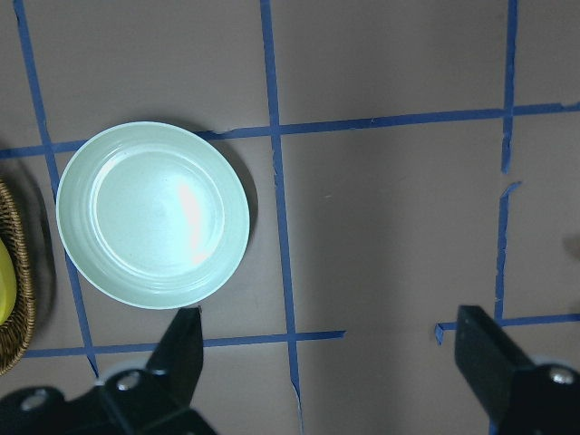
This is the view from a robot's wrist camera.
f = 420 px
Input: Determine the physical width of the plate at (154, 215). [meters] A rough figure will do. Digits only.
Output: 0.20
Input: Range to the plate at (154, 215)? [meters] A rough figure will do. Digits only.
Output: 0.45
